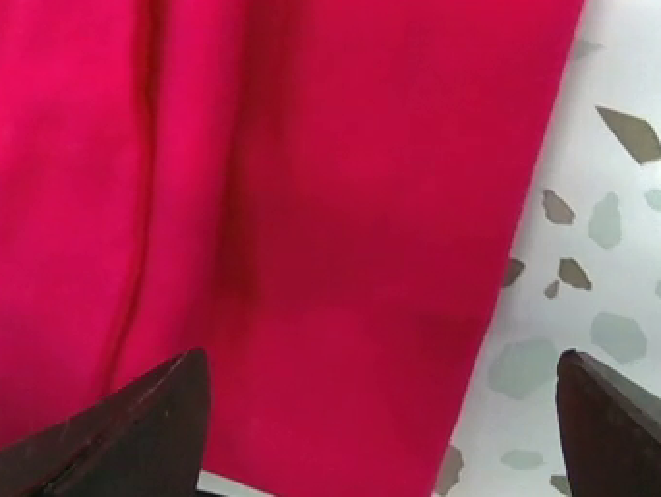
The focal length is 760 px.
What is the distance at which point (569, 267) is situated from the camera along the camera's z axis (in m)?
0.19

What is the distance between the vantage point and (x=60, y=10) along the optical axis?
188 mm

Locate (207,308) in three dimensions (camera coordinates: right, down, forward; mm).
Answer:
(-32, 16, 203)

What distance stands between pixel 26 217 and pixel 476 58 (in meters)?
0.13

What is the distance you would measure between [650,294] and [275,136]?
10.1cm

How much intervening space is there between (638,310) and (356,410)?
80 millimetres

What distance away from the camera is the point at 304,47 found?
7.12 inches

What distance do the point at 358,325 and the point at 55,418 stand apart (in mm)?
91

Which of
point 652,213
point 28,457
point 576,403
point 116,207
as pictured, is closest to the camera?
point 28,457

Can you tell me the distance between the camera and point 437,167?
0.18m

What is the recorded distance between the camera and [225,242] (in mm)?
203

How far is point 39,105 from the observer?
0.20 metres

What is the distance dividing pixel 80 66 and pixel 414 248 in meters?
0.09

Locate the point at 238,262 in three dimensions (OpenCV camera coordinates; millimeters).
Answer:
(-24, 4, 203)

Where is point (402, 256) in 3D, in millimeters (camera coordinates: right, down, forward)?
(19, 2, 193)

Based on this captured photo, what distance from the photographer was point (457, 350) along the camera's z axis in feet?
0.65

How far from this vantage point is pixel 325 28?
178 millimetres

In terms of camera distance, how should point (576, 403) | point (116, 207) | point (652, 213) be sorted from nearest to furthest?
point (576, 403), point (652, 213), point (116, 207)

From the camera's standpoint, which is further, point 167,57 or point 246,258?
point 246,258

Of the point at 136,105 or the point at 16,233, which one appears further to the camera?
the point at 16,233

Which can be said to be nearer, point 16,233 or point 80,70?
point 80,70

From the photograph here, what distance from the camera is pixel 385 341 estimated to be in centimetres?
20.2

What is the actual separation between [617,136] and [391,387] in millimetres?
88
